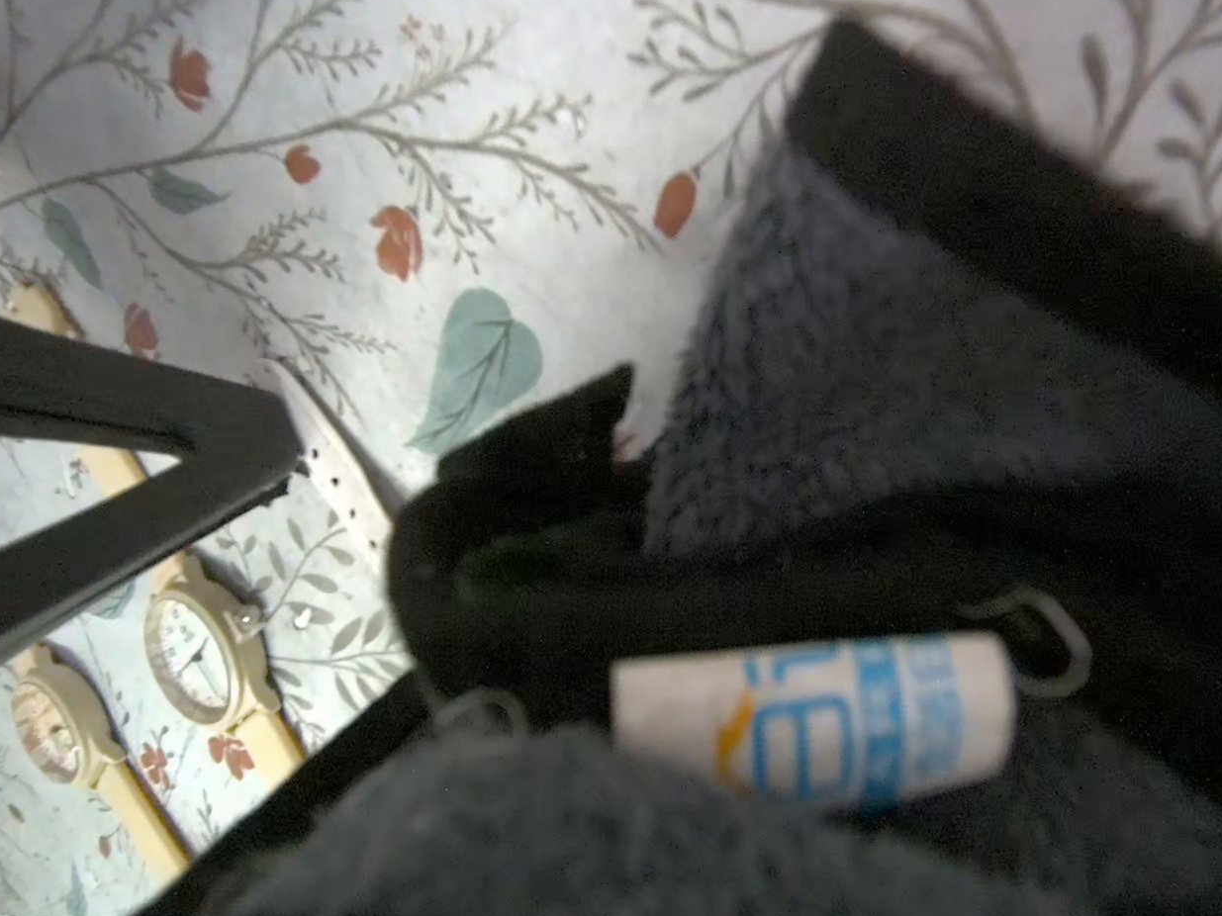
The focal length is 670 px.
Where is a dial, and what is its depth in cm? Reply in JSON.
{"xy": [49, 742], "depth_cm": 18.8}
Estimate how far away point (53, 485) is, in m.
0.171
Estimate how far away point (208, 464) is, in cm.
11.7
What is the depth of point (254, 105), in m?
0.120
